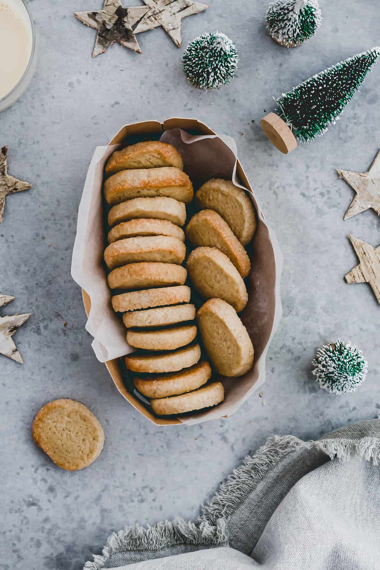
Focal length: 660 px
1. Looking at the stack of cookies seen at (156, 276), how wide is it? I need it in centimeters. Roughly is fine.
A grasp on the stack of cookies seen at (156, 276) requires a jaw opening of about 5cm.
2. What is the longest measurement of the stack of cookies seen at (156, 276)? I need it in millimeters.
Measured along its longest side, the stack of cookies seen at (156, 276) is about 168mm.
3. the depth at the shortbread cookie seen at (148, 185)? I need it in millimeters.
In camera coordinates, the shortbread cookie seen at (148, 185) has a depth of 408mm.
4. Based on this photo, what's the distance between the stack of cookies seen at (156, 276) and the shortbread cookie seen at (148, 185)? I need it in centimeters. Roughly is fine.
A string stretched from the stack of cookies seen at (156, 276) to the shortbread cookie seen at (148, 185) would measure 6cm.
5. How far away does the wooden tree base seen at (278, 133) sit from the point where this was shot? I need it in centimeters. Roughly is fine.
The wooden tree base seen at (278, 133) is at a depth of 43cm.
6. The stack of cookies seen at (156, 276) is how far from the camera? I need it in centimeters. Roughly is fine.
The camera is separated from the stack of cookies seen at (156, 276) by 40cm.
